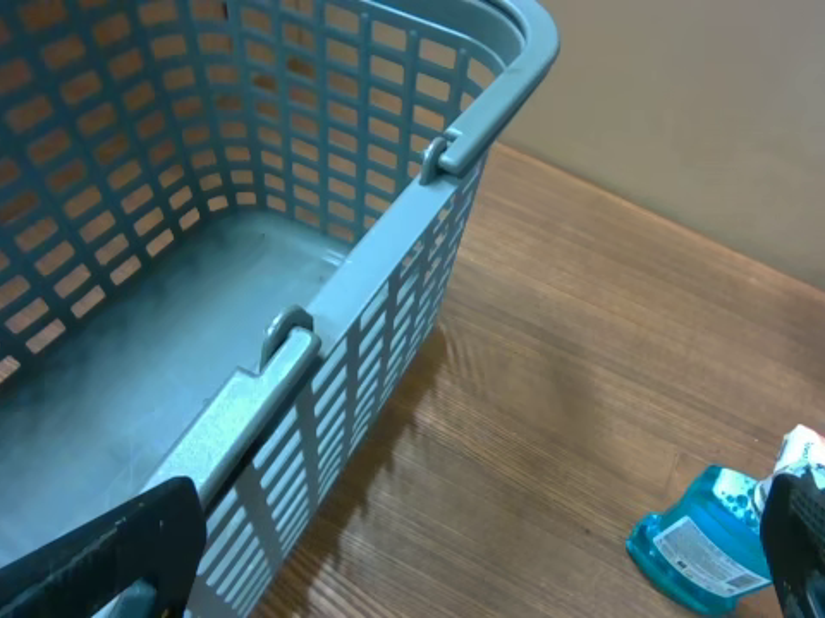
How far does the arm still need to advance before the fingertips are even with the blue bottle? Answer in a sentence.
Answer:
The forward distance from the fingertips along the tool axis to the blue bottle is 0.175 m.
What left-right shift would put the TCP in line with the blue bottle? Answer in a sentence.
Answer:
The side-to-side move that centers the gripper on the blue bottle is 0.130 m to the right.
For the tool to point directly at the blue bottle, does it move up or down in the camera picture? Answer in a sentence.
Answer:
In the camera picture, the vertical way to aim at the blue bottle is down.
